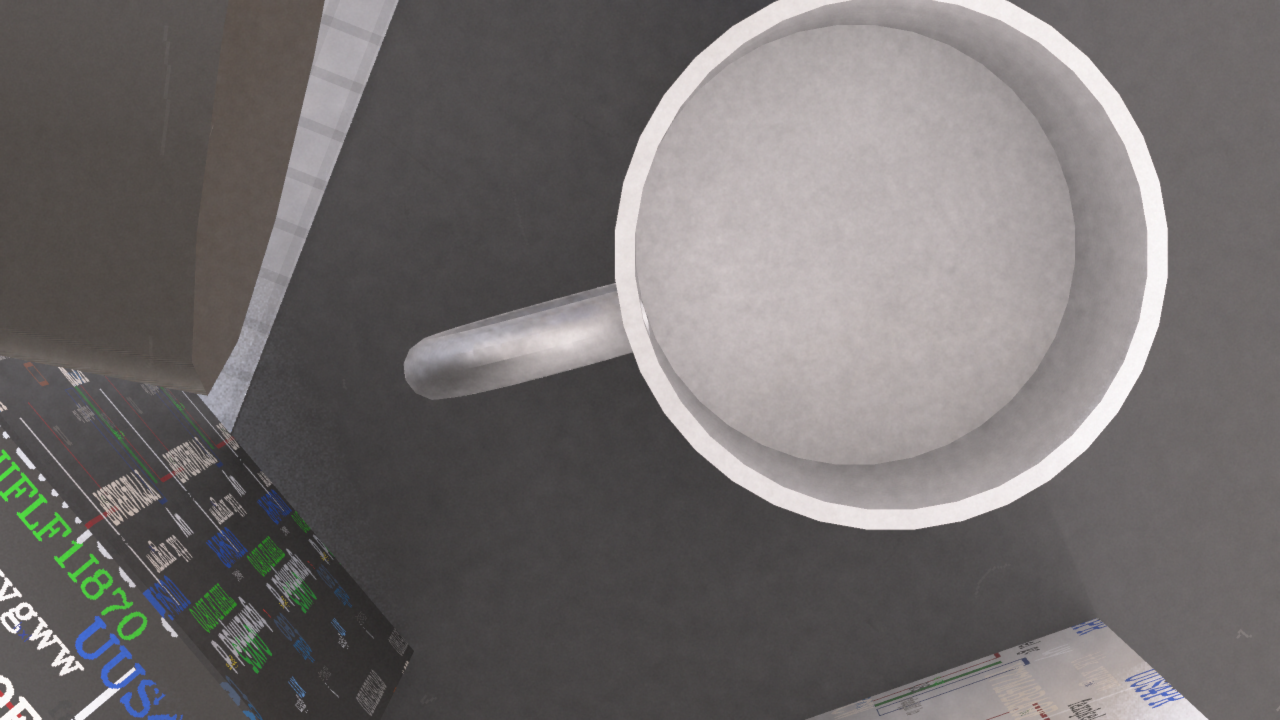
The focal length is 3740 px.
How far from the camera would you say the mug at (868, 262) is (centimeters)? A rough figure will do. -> 65 cm
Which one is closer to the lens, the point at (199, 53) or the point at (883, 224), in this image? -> The point at (199, 53)
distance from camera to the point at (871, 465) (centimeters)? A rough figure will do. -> 65 cm
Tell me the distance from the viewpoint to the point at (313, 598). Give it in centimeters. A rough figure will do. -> 60 cm
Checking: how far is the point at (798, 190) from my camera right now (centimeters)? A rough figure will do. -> 65 cm
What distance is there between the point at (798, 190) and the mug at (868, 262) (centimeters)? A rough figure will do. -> 2 cm
